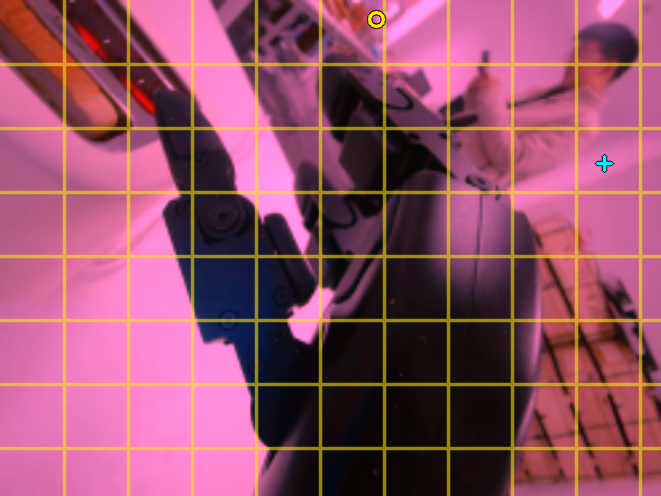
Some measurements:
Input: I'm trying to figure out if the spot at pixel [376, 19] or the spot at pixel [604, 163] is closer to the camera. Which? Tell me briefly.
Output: Closer: the spot at pixel [376, 19]
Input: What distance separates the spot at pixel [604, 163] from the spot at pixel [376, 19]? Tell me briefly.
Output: About 1.86 m.
